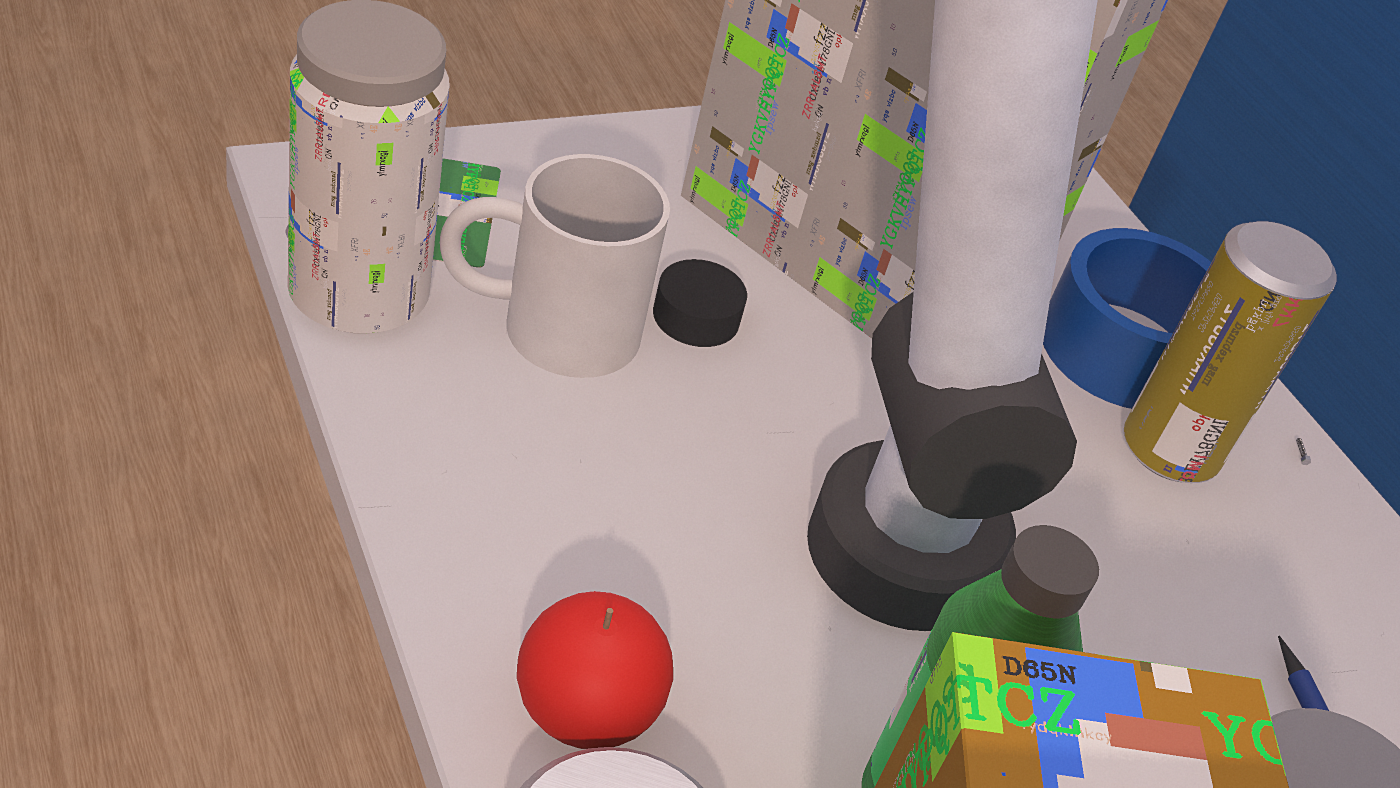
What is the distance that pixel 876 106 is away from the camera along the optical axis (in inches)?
30.08

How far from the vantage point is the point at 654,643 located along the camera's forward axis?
23.78 inches

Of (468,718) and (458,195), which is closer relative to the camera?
(468,718)

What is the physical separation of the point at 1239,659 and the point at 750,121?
360 millimetres

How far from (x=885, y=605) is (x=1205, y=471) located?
0.686 ft

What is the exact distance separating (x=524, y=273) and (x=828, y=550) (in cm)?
19.5

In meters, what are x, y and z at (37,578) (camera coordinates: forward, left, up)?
(1.350, 0.566, -0.158)

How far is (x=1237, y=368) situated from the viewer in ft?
2.431

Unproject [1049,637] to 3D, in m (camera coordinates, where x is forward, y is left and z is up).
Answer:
(0.538, -0.119, -0.083)

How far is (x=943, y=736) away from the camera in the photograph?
48.9 cm

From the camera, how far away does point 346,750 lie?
1.290m

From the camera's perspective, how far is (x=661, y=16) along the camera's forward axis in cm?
218.1

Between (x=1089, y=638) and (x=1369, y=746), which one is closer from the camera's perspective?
(x=1369, y=746)

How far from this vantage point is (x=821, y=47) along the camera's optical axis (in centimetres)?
77.2

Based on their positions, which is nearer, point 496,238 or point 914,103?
point 914,103

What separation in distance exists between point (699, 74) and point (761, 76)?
4.315 feet

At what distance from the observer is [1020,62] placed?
506 mm

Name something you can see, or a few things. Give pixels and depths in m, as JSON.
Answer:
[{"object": "cap", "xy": [699, 303], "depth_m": 0.798}]
